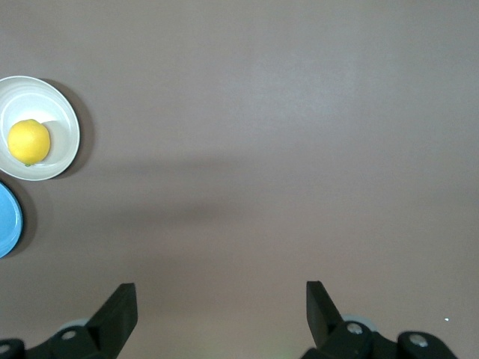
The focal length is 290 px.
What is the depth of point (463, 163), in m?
0.564
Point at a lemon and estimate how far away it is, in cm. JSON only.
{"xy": [28, 140], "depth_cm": 51.1}
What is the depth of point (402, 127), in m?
0.555
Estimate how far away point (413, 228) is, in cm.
58.8
